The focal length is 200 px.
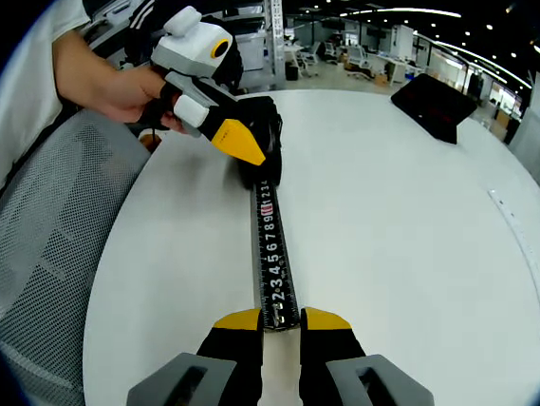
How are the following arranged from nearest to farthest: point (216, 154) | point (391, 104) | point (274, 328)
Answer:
point (274, 328) → point (216, 154) → point (391, 104)

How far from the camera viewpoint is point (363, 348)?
0.103 m

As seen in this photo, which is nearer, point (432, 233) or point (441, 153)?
point (432, 233)

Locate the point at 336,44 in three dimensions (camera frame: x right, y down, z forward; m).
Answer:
(1.656, -4.213, 3.867)

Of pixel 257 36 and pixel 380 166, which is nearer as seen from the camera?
pixel 380 166

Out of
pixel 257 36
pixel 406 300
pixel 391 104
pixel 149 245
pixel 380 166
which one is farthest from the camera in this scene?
pixel 257 36

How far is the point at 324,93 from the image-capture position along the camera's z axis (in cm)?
46.2

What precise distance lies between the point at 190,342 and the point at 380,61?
5.117 meters

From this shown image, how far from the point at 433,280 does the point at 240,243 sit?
181mm

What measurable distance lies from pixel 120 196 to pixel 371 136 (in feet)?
1.363

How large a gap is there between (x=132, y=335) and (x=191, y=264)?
0.091 m

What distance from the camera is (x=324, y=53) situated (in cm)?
403.0

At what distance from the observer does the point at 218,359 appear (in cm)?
5.4

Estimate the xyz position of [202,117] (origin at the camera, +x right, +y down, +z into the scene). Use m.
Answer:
(-0.059, -0.073, 0.156)

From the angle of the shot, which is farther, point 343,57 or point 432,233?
point 343,57

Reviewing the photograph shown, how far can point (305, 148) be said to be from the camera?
273 mm

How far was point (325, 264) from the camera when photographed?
0.506 feet

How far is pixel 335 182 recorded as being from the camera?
8.71 inches

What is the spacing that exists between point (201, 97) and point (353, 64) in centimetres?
503.5

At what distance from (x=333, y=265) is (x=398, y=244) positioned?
0.068m

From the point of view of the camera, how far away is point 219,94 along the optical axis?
20.5 cm

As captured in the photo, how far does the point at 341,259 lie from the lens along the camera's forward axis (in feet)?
0.511

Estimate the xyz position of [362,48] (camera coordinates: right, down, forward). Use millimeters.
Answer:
(2139, -3794, 3415)
